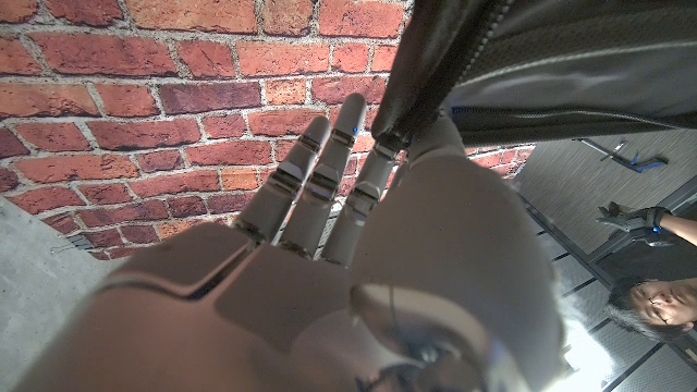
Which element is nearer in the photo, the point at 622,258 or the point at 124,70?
the point at 124,70

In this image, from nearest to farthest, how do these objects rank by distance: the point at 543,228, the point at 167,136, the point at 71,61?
the point at 71,61
the point at 167,136
the point at 543,228

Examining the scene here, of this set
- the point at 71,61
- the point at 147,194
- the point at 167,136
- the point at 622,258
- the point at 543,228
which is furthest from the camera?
the point at 543,228

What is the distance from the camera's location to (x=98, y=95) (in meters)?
0.443

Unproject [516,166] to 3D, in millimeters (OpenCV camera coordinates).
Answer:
(709, -155, 1046)

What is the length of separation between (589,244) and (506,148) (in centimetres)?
124.9

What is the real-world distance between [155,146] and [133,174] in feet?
0.310

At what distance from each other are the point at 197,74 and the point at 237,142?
150 mm

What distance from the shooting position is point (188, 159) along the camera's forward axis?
57.4cm

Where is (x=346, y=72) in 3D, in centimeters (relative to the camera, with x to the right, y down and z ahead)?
(-1.3, -28.1, 55.5)

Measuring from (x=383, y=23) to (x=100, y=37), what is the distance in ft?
1.637

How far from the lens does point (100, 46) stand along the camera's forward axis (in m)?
0.402

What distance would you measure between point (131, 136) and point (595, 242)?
2327 mm

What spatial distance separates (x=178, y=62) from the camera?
17.49 inches

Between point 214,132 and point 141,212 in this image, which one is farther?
point 141,212

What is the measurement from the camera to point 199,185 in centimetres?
62.6

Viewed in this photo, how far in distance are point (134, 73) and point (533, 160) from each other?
221.7cm

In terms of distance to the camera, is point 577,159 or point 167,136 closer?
point 167,136

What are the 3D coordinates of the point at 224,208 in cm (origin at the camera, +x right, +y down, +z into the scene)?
(-36.2, 0.9, 68.7)

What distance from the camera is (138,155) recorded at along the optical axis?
20.97 inches

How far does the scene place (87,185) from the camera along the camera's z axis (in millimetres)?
546

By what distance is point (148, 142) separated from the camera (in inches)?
20.48

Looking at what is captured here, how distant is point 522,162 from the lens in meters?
1.044
